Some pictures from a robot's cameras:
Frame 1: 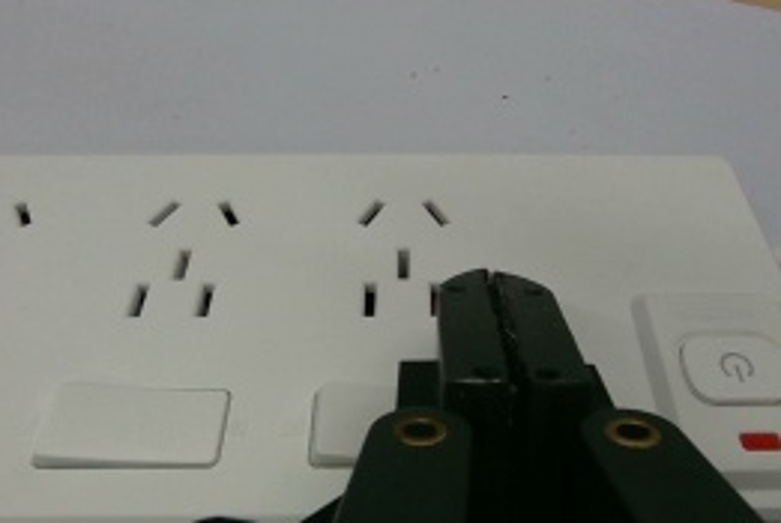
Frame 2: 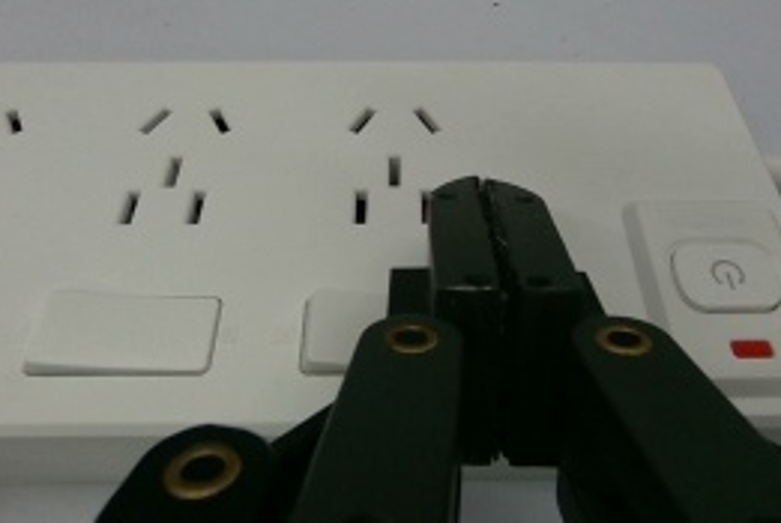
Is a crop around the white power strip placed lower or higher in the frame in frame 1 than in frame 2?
lower
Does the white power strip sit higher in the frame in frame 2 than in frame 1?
yes
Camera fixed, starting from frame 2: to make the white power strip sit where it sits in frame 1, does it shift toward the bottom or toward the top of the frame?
toward the bottom
